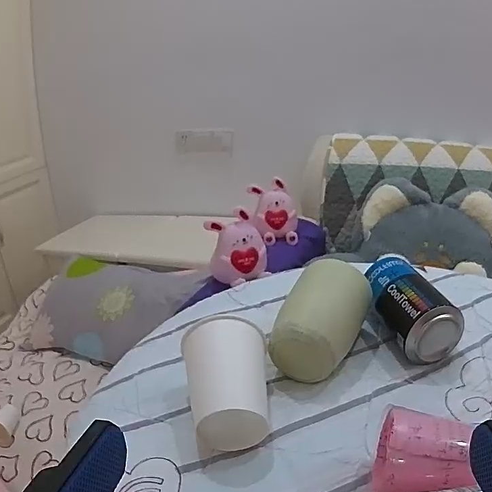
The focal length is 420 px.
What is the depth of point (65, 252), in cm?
136.9
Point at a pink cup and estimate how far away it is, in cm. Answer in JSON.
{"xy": [422, 451], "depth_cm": 21.8}
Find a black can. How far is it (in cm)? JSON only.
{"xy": [430, 326], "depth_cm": 35.0}
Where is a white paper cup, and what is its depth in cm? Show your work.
Pixel: (223, 351)
Opposite edges: (188, 385), (265, 381)
Apparent size = sqrt((265 - 188)^2 + (385 - 381)^2) = 77 px
True size: about 5.7 cm
Distance = focal length * true size / apparent size = 420 * 5.7 / 77 = 31.1 cm
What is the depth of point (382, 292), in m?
0.40
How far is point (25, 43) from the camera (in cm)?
135.9
